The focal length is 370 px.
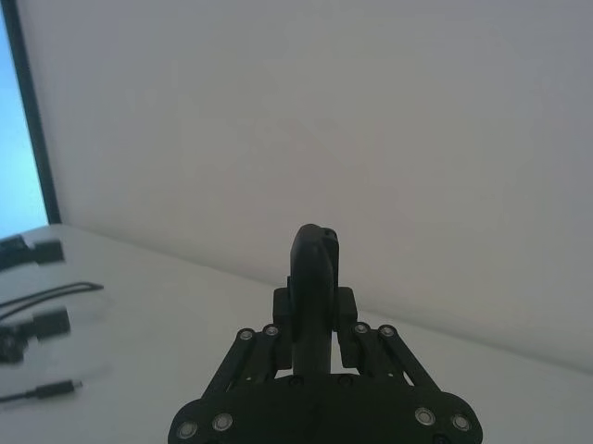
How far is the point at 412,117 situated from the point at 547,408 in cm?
32.6

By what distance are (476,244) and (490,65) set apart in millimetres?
198

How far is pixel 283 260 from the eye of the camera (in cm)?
55.5

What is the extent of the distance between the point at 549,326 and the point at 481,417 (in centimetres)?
16.5

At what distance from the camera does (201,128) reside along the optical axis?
1.785ft

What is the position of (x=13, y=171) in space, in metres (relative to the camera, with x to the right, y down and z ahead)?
(-0.699, -0.124, 0.884)

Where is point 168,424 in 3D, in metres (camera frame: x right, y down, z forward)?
(-0.107, 0.167, 0.298)

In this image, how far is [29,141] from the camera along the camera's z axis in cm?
70.4

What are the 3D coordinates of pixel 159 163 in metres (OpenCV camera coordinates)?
(-0.229, -0.097, 0.600)

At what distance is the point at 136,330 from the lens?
41.9 centimetres

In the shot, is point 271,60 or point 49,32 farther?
point 49,32

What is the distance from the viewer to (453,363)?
398 mm

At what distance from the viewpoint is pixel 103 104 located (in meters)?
0.611

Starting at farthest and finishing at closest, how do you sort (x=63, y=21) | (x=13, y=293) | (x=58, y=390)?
(x=63, y=21), (x=13, y=293), (x=58, y=390)

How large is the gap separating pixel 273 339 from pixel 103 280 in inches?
18.54

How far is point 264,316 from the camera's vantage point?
1.512ft

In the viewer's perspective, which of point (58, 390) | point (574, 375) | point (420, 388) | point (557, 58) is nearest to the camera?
point (420, 388)

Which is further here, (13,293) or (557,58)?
(13,293)

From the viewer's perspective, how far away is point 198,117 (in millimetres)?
539

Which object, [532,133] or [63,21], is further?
[63,21]

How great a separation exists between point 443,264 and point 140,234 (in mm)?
519

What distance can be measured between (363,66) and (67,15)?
504 mm

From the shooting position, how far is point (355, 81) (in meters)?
0.431
